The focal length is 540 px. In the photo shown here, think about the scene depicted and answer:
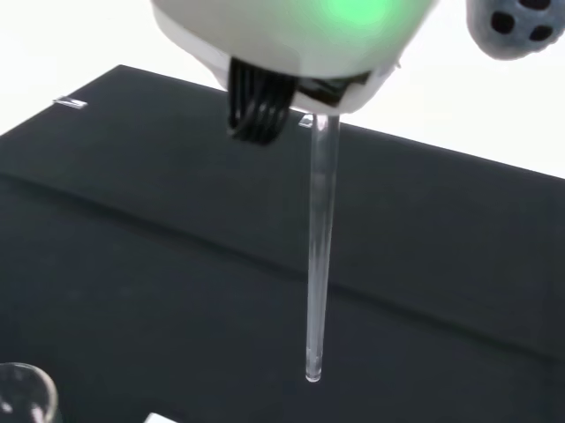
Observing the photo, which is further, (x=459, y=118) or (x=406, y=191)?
(x=459, y=118)

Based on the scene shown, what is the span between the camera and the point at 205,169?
2.371 feet

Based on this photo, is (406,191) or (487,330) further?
(406,191)

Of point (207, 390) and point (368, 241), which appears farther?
point (368, 241)

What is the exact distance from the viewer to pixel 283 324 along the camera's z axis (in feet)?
1.729

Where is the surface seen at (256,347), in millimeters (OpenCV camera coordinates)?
(-27, 127, 504)

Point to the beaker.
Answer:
(26, 398)

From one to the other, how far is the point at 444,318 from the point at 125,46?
75.6cm

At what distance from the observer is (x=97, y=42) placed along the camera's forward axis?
99.8 centimetres

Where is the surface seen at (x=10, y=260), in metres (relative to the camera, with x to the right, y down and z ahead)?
(-0.284, 0.050, 0.563)

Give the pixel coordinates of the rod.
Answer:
(320,256)

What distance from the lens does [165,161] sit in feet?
2.392

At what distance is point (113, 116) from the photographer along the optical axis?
80.7 centimetres

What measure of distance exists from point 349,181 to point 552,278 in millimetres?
269

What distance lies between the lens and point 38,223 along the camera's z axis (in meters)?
0.611

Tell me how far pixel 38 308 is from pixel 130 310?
0.085m

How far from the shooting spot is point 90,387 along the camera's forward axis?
45.8 cm

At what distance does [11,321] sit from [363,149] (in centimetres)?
50.8

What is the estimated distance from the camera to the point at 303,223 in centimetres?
65.1
